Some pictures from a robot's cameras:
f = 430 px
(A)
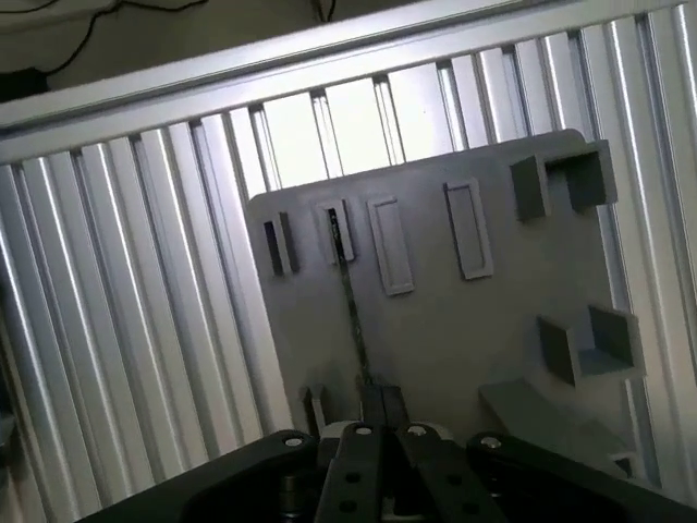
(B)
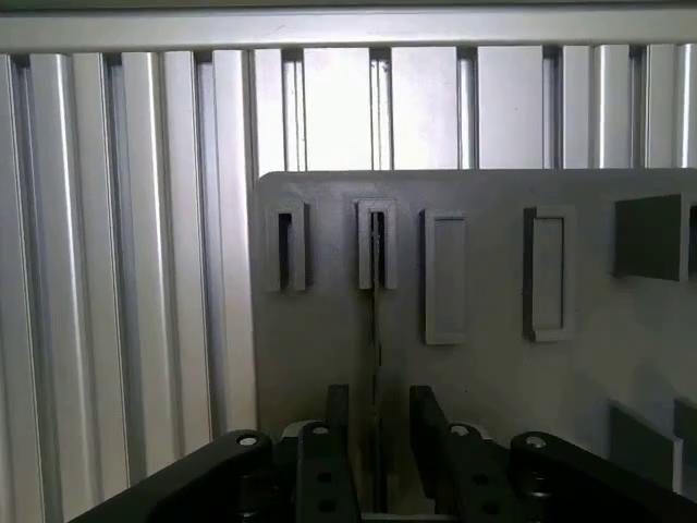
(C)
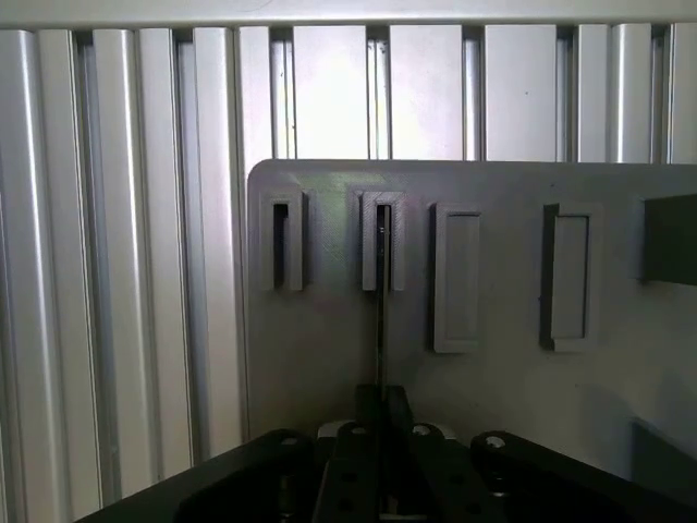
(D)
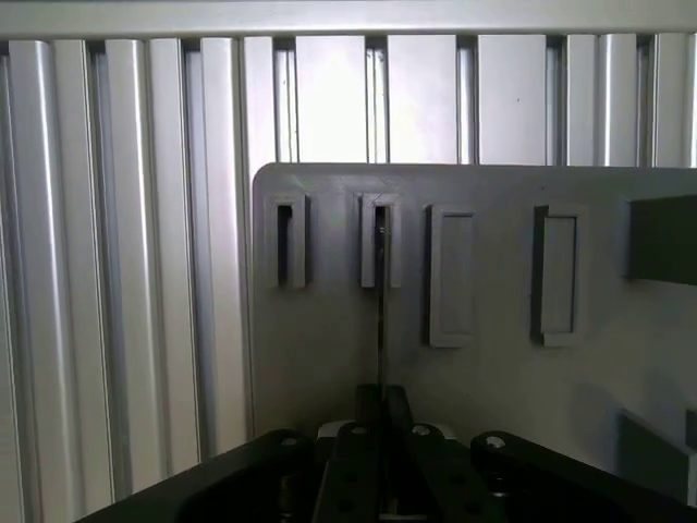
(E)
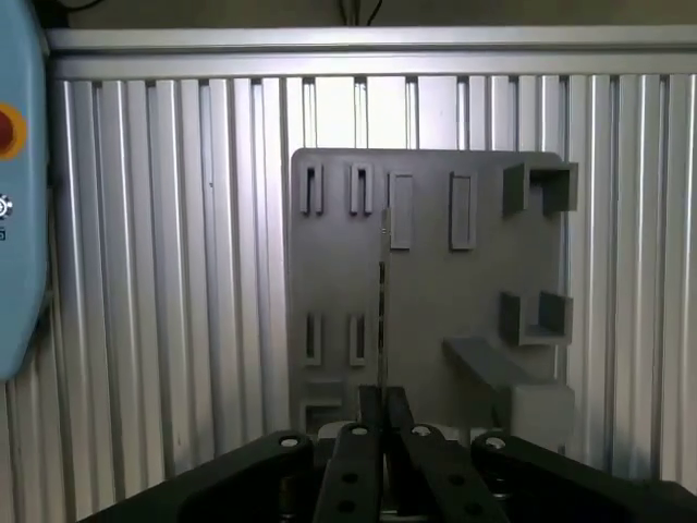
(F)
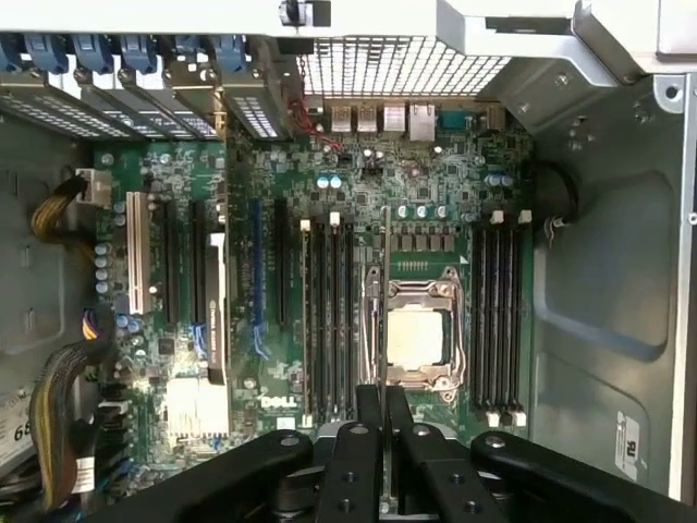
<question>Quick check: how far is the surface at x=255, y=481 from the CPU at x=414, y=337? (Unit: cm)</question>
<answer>The vector from the surface at x=255, y=481 to the CPU at x=414, y=337 has a length of 23.5 cm.</answer>
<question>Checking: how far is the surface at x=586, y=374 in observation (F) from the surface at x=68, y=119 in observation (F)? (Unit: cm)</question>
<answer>The segment joining the surface at x=586, y=374 in observation (F) and the surface at x=68, y=119 in observation (F) has a length of 34.3 cm.</answer>
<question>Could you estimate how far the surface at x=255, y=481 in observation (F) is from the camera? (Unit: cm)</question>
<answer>The distance between the camera and the surface at x=255, y=481 in observation (F) comes out to 8.8 cm.</answer>
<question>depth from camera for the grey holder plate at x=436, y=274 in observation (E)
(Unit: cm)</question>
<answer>Looking through the camera, the grey holder plate at x=436, y=274 in observation (E) is about 32.8 cm away.</answer>
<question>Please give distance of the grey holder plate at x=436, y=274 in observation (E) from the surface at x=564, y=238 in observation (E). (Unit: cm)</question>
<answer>Straight-line distance, the grey holder plate at x=436, y=274 in observation (E) to the surface at x=564, y=238 in observation (E): 11.0 cm.</answer>
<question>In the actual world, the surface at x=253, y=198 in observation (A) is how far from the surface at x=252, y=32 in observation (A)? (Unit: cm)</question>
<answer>The distance from the surface at x=253, y=198 in observation (A) to the surface at x=252, y=32 in observation (A) is 98.4 cm.</answer>
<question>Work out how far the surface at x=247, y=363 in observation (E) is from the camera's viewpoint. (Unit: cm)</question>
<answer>The range from the camera to the surface at x=247, y=363 in observation (E) is 33.6 cm.</answer>
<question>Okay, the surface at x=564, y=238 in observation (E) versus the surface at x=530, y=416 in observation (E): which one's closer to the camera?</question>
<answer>Of the surface at x=564, y=238 in observation (E) and the surface at x=530, y=416 in observation (E), nearest the camera position is the surface at x=530, y=416 in observation (E).</answer>
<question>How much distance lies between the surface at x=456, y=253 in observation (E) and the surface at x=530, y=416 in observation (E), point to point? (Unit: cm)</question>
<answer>The distance from the surface at x=456, y=253 in observation (E) to the surface at x=530, y=416 in observation (E) is 15.4 cm.</answer>
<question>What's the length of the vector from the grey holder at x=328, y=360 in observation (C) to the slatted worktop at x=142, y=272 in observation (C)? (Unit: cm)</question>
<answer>In the real scene, the grey holder at x=328, y=360 in observation (C) and the slatted worktop at x=142, y=272 in observation (C) are separated by 8.6 cm, point to point.</answer>
